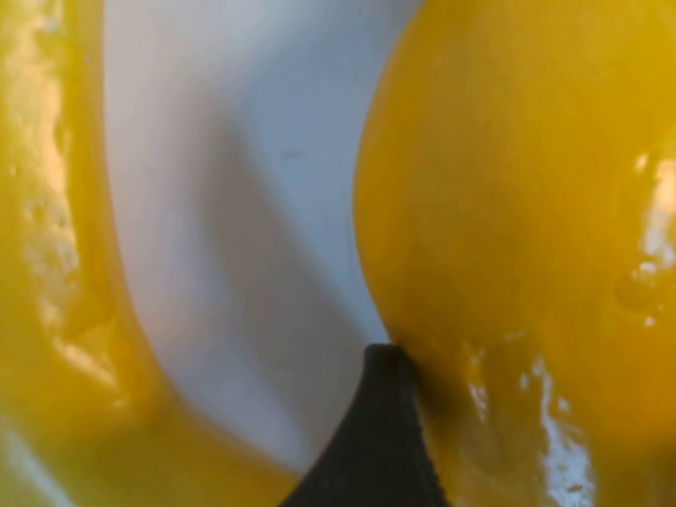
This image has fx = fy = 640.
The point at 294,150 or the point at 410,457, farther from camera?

the point at 294,150

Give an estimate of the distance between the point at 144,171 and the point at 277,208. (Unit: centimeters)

about 3.0cm

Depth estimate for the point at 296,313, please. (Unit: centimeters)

about 15.2cm

